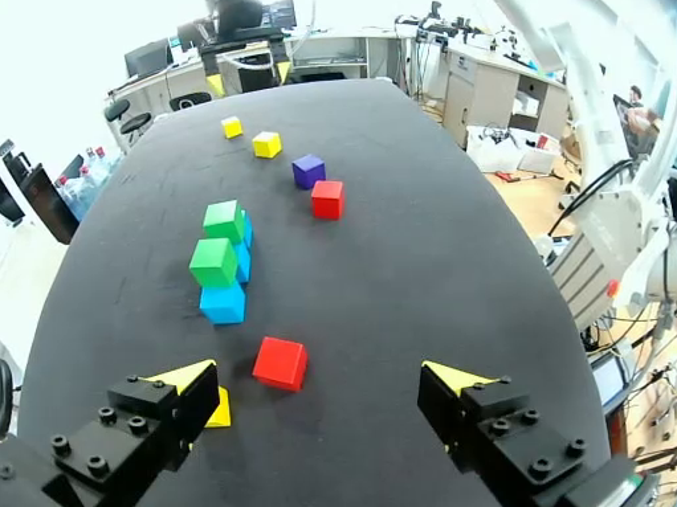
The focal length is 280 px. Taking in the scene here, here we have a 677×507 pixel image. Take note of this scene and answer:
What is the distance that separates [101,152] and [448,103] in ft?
8.70

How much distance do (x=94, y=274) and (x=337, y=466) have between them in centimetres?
37.0

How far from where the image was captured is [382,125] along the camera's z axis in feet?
1.55

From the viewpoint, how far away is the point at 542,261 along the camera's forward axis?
0.27m

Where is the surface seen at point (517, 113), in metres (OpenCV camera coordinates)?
(1.393, -1.083, 1.623)

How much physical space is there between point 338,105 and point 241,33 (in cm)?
27.3

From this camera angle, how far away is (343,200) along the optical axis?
0.33 meters

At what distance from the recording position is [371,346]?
21.7 centimetres

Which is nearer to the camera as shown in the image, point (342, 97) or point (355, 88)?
point (342, 97)

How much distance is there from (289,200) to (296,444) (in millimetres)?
267

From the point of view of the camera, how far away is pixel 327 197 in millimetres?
292

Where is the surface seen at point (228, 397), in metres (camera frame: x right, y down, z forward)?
(-0.086, 0.115, 0.187)

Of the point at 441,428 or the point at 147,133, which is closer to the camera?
the point at 441,428

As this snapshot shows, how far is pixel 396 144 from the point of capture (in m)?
0.42

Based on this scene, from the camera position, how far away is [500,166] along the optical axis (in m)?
1.69

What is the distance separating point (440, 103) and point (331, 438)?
9.215ft

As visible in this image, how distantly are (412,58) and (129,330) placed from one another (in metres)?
2.84

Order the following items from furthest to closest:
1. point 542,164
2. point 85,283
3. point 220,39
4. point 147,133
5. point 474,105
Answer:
point 542,164, point 474,105, point 147,133, point 220,39, point 85,283

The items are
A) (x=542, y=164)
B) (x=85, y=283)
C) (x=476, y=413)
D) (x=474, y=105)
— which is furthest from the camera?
(x=542, y=164)

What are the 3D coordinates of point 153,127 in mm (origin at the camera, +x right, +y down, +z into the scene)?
(-505, -359, 591)

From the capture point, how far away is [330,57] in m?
2.33

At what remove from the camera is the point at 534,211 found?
4.851 feet

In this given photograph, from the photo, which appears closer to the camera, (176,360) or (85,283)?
(176,360)
